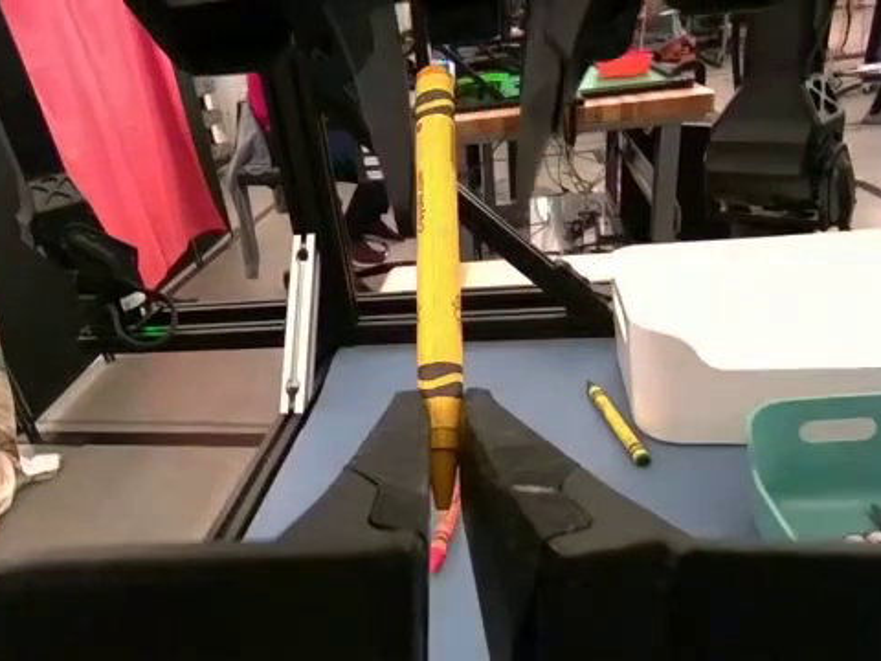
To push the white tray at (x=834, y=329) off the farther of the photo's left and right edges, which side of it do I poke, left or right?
right
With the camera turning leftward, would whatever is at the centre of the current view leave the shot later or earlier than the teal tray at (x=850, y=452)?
later
